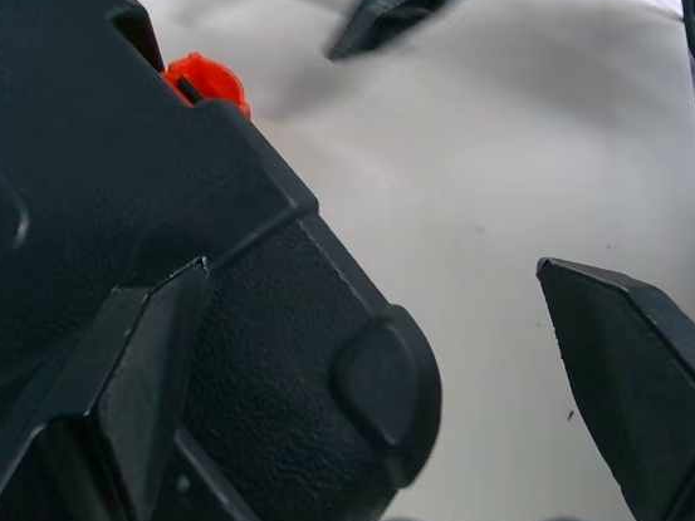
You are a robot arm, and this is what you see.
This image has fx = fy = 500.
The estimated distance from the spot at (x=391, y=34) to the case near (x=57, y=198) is 123 millimetres.
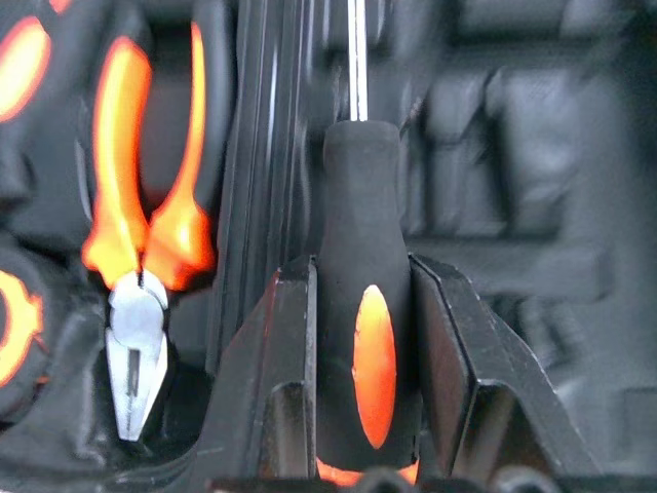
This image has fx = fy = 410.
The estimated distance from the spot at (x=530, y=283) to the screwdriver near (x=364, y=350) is 59 millimetres.
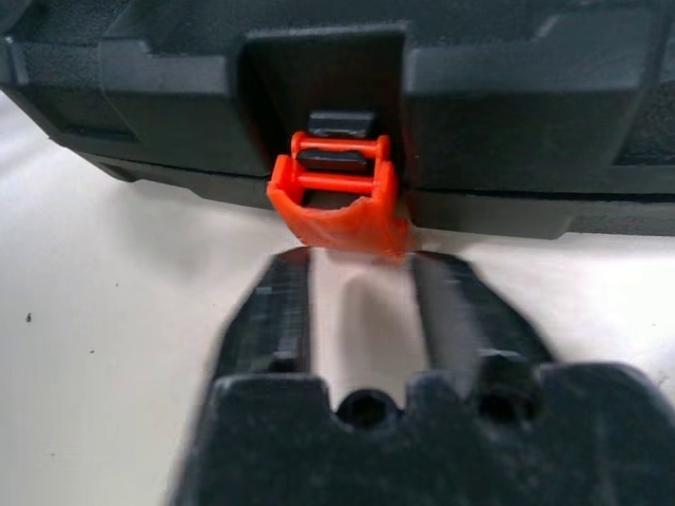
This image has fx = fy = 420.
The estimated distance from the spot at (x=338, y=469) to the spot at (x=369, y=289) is 65 millimetres.
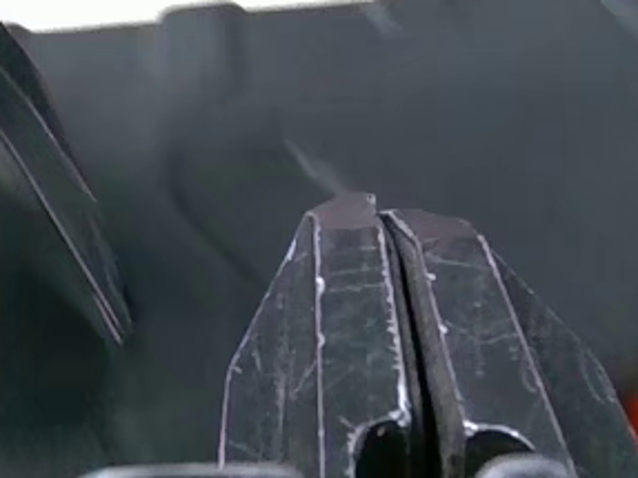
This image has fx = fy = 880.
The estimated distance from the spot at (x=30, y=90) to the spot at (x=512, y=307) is 87 millimetres.
